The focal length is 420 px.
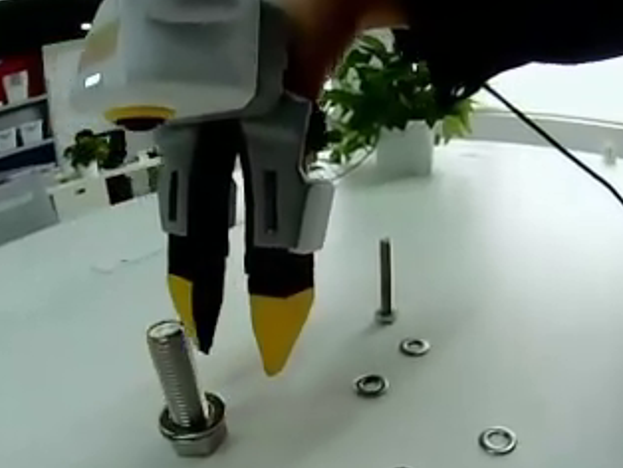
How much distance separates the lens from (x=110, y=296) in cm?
41.2

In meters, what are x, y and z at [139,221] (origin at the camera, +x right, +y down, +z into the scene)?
(-0.349, -0.036, 0.811)

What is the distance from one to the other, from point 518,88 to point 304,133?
104.71 inches

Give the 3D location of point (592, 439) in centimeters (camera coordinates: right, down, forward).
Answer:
(14.7, 9.5, 16.0)

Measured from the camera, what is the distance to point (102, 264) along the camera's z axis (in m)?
0.536

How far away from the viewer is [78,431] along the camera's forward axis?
0.655ft

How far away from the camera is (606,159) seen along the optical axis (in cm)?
137.2

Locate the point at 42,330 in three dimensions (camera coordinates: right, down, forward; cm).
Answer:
(-26.6, 8.5, 34.5)

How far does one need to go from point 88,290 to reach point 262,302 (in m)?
0.352

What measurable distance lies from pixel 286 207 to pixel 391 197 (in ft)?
1.942

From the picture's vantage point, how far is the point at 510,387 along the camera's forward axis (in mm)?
211

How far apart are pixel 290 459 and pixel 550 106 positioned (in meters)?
2.652

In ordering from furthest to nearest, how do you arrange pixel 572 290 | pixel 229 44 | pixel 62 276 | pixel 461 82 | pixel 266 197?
pixel 62 276 > pixel 572 290 > pixel 461 82 > pixel 266 197 > pixel 229 44

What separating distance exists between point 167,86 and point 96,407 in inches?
8.13

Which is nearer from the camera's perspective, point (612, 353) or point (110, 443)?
point (110, 443)

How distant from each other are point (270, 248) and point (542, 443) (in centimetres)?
16.2

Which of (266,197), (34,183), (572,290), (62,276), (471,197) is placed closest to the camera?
(266,197)

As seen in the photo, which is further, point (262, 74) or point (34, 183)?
point (34, 183)

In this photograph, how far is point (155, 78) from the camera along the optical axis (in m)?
0.119

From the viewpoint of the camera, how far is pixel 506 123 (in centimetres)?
231.8

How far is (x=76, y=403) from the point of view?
0.228 metres

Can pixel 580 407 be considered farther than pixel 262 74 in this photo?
Yes

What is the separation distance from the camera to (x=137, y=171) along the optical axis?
10.917ft
